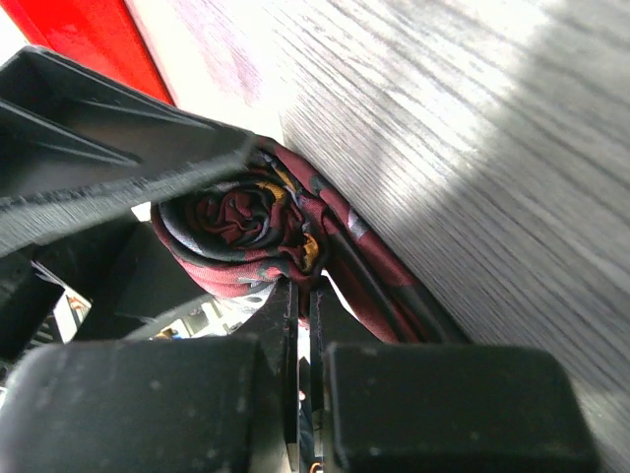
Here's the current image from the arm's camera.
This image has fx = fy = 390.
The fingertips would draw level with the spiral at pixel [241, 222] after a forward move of 10 millimetres.
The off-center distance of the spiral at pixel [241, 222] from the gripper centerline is 24 millimetres to the left.
